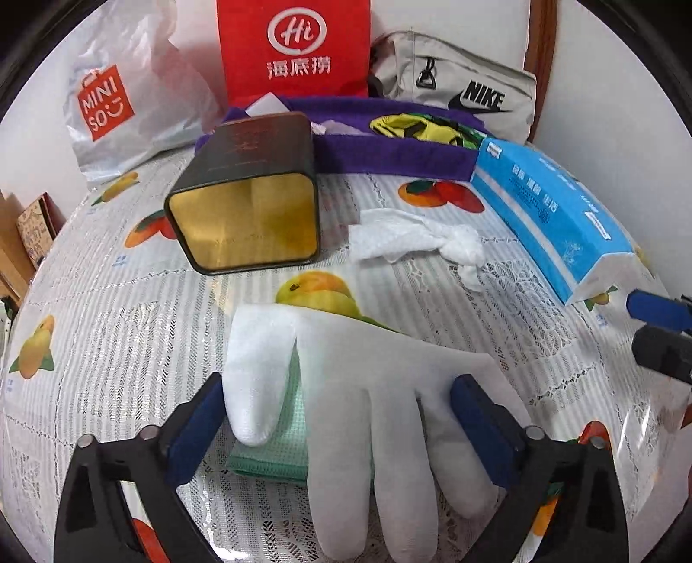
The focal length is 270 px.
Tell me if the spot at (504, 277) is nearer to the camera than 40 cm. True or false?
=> true
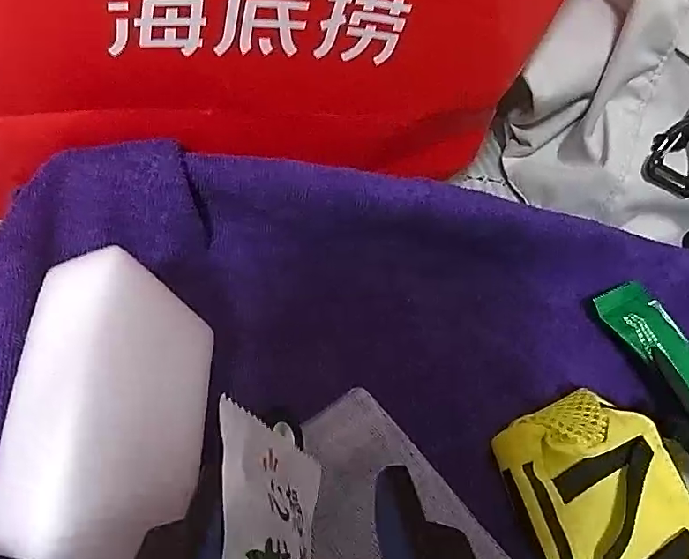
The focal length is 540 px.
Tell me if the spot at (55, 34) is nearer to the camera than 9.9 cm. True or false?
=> false
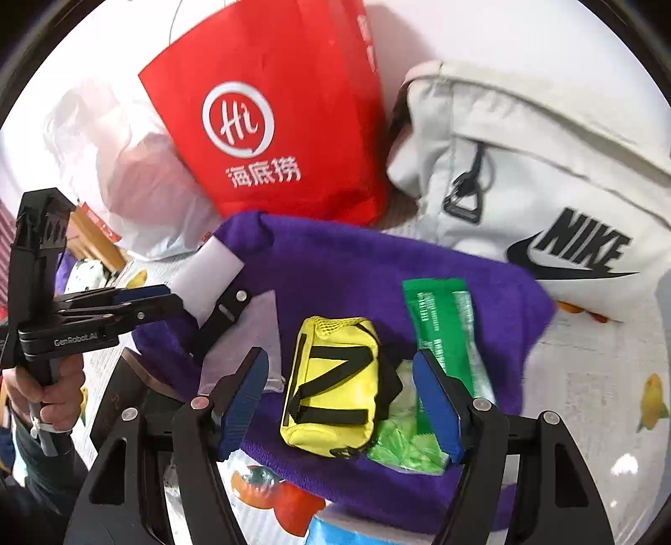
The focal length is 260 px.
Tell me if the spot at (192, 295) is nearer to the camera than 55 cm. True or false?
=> true
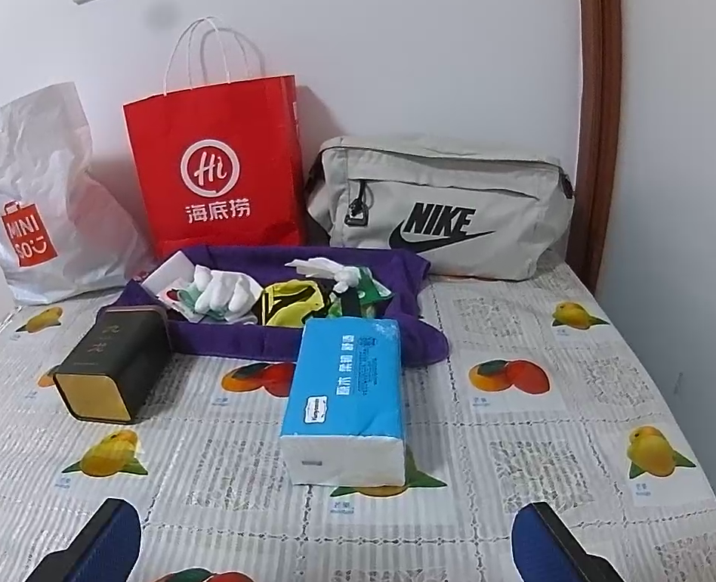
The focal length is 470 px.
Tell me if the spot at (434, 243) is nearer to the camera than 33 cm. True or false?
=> false
